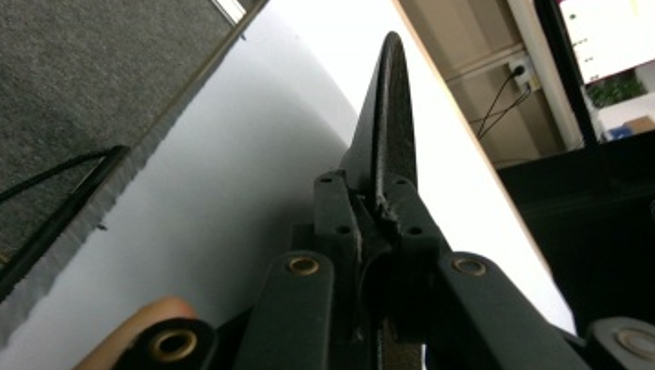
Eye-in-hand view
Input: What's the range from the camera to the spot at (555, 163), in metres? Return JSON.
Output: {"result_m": 1.38}
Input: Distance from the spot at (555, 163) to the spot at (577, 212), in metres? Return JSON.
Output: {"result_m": 0.18}
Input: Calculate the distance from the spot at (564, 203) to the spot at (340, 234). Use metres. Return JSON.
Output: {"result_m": 1.54}
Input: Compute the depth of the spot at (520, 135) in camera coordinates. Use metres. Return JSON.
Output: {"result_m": 1.58}
